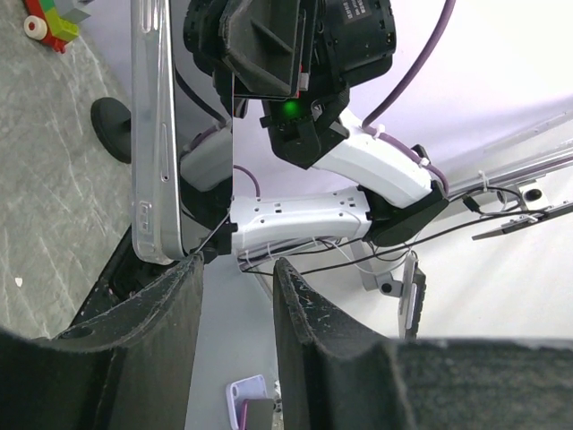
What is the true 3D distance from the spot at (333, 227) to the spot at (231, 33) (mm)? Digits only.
402

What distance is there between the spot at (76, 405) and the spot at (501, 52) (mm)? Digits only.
871

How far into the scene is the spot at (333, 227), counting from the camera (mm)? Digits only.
536

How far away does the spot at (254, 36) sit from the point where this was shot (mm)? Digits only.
182

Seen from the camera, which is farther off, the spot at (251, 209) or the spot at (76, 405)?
spot at (251, 209)

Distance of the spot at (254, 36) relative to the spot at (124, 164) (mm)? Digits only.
476

